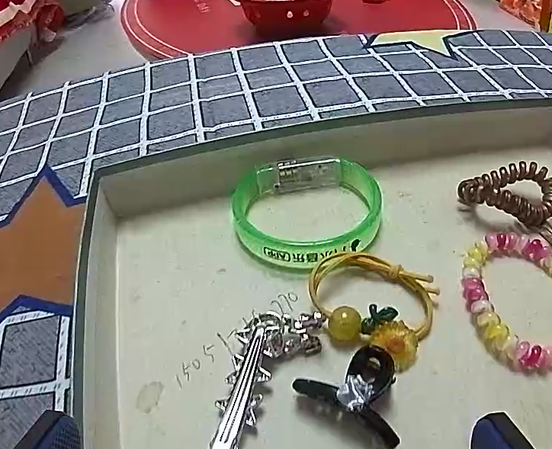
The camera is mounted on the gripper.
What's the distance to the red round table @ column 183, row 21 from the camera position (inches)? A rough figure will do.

33 inches.

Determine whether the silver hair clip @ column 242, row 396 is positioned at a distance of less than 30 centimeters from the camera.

Yes.

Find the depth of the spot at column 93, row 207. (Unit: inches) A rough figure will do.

It's about 9 inches away.

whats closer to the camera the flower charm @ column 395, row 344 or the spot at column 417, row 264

The flower charm @ column 395, row 344 is closest.

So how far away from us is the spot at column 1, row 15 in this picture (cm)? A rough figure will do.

Its depth is about 141 centimeters.

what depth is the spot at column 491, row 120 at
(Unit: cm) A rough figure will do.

Estimated at 26 centimeters.

